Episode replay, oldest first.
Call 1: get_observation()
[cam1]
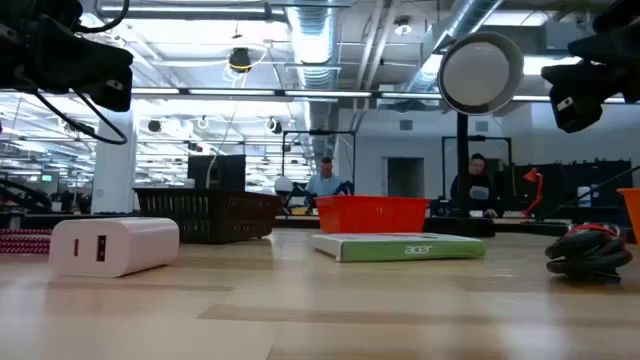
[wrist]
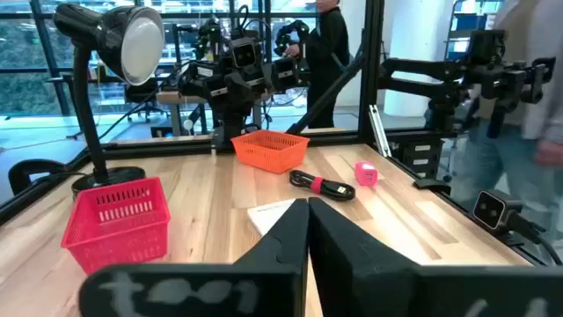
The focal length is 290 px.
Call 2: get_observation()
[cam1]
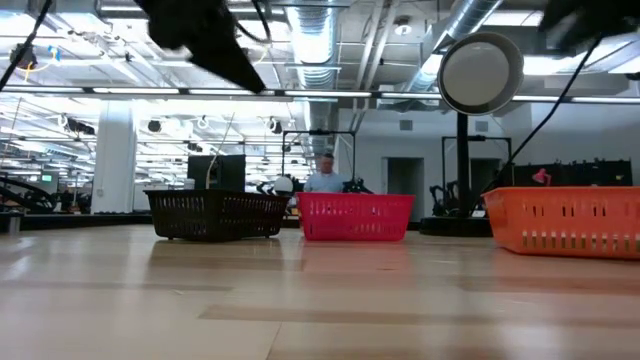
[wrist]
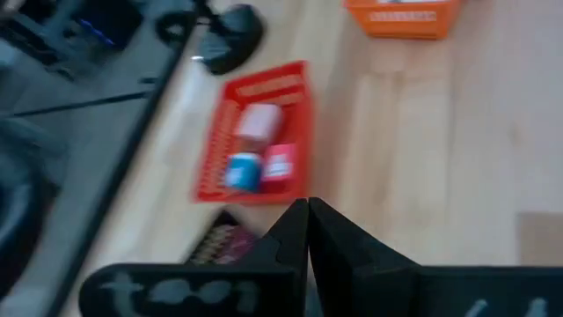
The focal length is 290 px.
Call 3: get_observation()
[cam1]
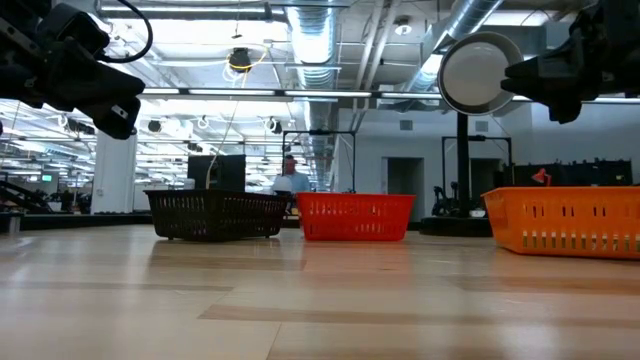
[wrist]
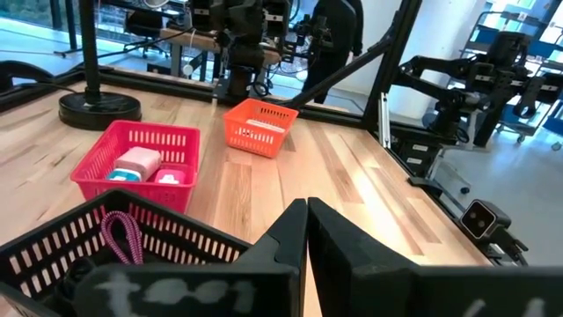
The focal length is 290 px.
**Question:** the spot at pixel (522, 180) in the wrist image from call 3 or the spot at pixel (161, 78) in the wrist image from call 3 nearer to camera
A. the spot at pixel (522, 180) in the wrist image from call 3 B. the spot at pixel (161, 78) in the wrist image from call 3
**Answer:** B

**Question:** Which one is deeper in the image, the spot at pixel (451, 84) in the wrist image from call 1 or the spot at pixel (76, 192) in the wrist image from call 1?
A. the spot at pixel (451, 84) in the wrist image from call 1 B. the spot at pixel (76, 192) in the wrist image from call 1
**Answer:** A

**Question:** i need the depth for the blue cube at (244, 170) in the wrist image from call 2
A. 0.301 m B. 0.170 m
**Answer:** A

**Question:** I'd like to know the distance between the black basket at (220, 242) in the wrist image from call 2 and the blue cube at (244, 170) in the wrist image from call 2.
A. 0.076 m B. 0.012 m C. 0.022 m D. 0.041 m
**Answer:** A

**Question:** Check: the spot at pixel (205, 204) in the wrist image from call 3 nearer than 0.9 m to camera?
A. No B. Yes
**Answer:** B

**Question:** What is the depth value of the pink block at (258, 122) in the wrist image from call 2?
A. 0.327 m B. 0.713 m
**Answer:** A

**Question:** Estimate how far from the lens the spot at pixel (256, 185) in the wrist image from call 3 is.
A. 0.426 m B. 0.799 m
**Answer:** A

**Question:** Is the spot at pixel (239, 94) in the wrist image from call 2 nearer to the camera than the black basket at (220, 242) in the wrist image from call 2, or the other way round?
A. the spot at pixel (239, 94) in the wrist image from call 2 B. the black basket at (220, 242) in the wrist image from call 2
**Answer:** B

